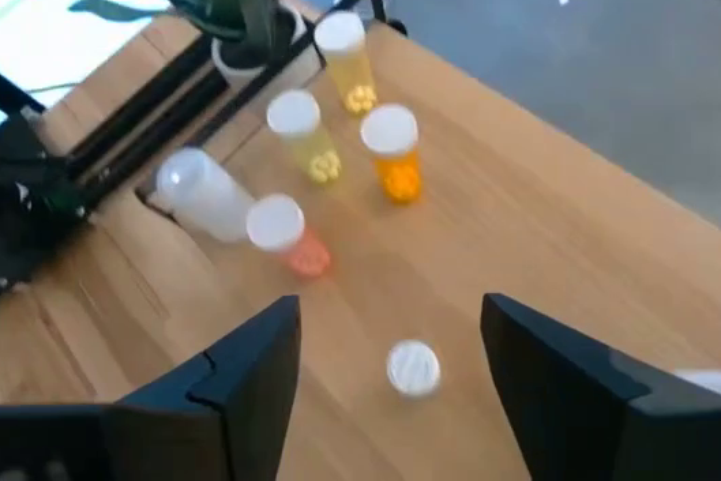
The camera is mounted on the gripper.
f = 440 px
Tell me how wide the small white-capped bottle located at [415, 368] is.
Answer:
Approx. 1.9 cm.
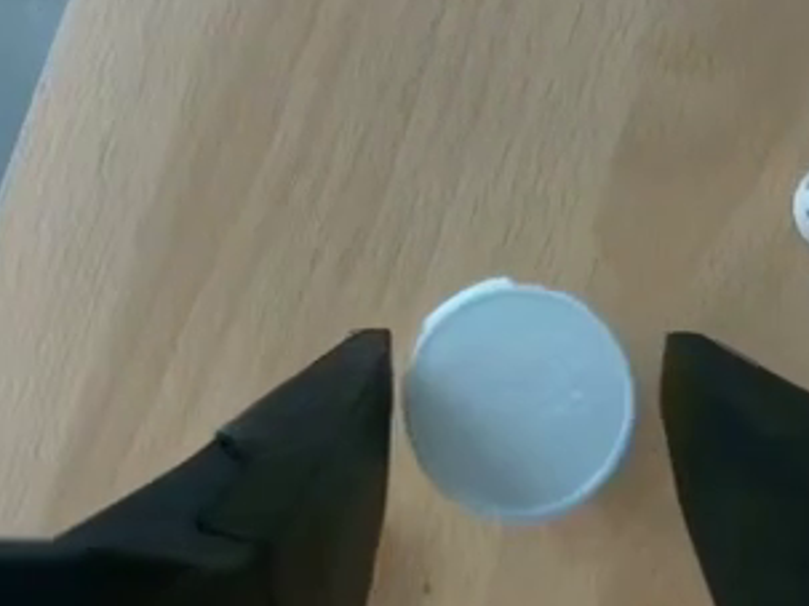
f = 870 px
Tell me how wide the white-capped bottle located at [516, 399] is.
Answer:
Approx. 2.6 cm.
